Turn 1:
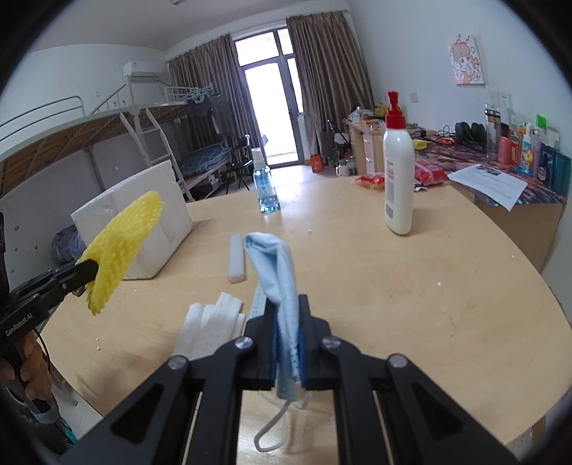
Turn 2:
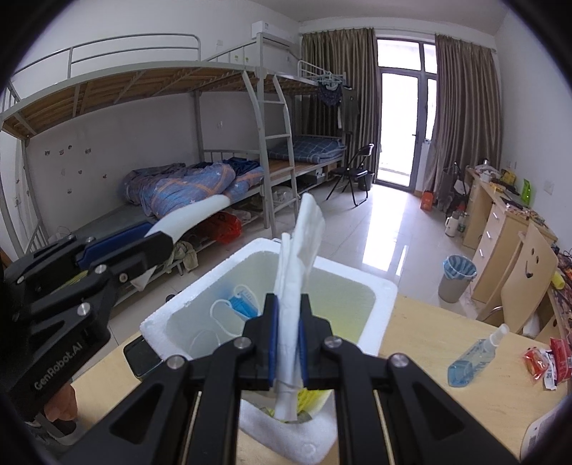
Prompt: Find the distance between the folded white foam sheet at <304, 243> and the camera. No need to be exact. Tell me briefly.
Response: About 131 mm.

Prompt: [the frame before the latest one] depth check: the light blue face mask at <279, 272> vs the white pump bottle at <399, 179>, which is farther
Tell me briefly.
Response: The farther one is the white pump bottle.

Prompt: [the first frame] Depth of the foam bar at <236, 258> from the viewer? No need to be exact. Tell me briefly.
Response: 309 mm.

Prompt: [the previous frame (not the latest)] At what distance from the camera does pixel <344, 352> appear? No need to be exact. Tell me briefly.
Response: About 72 mm.

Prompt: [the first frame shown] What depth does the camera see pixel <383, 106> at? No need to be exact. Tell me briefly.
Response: Close to 2186 mm.

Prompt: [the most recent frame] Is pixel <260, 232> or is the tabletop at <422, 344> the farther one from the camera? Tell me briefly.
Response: Pixel <260, 232>.

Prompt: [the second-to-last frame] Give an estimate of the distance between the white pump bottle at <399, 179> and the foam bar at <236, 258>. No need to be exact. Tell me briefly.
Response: 247 mm

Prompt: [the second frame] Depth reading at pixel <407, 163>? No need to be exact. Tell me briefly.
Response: About 3006 mm.

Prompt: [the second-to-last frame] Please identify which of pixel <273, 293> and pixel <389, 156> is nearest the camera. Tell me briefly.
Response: pixel <273, 293>

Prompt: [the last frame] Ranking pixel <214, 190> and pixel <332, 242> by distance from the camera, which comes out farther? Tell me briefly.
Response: That's pixel <332, 242>.

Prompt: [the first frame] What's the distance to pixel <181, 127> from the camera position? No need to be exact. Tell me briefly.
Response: Somewhere near 3408 mm.

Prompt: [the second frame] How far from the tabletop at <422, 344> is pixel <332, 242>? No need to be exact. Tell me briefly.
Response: Estimated: 1658 mm.

